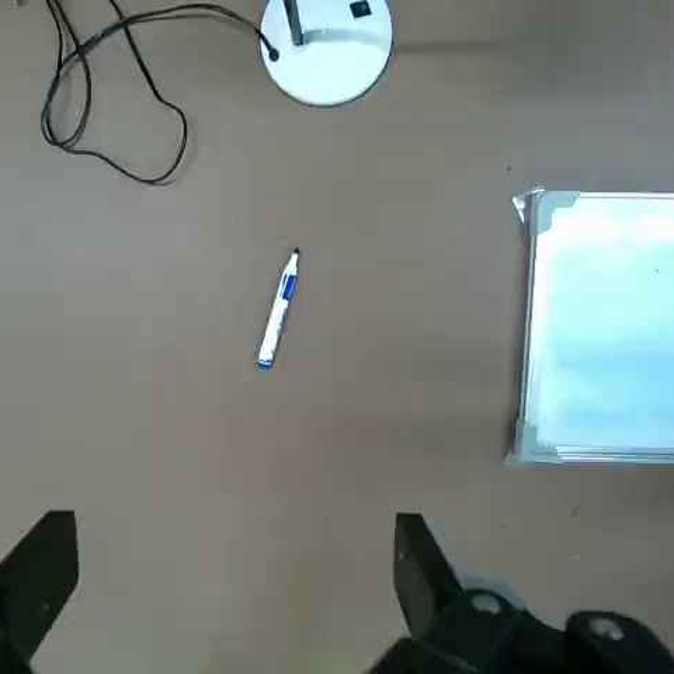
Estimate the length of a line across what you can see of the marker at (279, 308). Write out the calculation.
Physical size ≈ 13.7 cm
Opposite edges: (262, 368), (297, 249)
Apparent size = √((297 − 262)² + (368 − 249)²) = 124 px
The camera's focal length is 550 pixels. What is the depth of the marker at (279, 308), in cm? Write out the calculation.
Depth = focal length × physical size / apparent size = 550 × 13.7 / 124 = 60.8 cm
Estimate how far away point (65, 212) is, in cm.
61.2
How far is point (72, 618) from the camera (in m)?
0.657
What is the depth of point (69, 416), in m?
0.634
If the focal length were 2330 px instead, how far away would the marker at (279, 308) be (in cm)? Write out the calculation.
Depth = focal length × physical size / apparent size = 2330 × 13.7 / 124 = 257.4 cm
